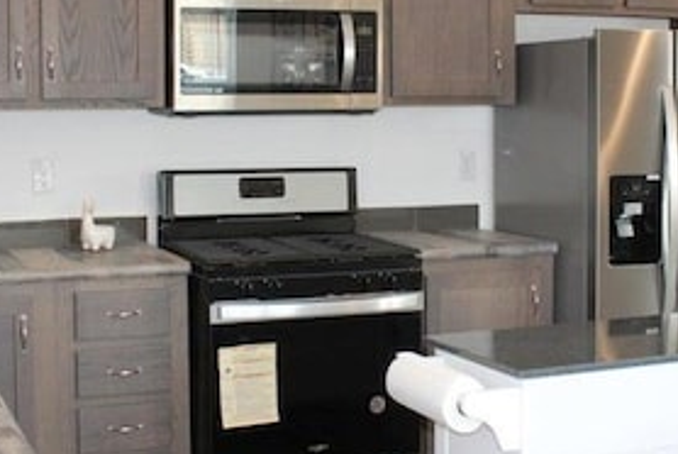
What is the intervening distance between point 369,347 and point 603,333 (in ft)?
4.85

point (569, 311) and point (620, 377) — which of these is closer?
point (620, 377)

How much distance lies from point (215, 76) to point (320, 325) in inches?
35.6

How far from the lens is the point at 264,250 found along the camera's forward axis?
441 cm

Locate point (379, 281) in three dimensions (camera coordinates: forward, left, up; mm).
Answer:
(4351, -134, -180)

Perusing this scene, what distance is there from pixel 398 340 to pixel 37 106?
1422 millimetres

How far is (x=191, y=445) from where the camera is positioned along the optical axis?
4.31 meters

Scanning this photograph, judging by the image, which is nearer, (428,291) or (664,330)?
(664,330)

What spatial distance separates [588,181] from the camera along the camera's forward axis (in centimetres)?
456

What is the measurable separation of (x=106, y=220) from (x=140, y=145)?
11.7 inches

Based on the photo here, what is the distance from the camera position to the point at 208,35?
14.4 feet

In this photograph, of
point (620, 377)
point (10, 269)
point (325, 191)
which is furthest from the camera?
point (325, 191)

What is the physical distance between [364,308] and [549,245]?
805 mm

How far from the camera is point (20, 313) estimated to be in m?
4.07

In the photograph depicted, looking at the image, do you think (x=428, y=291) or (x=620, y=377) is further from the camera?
(x=428, y=291)

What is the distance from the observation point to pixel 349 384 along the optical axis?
435 centimetres

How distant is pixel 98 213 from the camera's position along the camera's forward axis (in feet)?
15.4

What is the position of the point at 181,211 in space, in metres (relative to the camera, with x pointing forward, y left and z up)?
(4.70, 0.56, 0.06)

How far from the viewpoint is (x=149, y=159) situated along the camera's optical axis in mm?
4740

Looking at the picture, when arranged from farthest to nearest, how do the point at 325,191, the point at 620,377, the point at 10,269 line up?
the point at 325,191 → the point at 10,269 → the point at 620,377

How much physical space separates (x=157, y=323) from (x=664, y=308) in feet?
5.88

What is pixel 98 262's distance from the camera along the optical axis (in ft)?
13.9

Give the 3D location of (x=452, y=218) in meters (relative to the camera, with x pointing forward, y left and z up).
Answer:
(5.17, -0.45, 0.03)
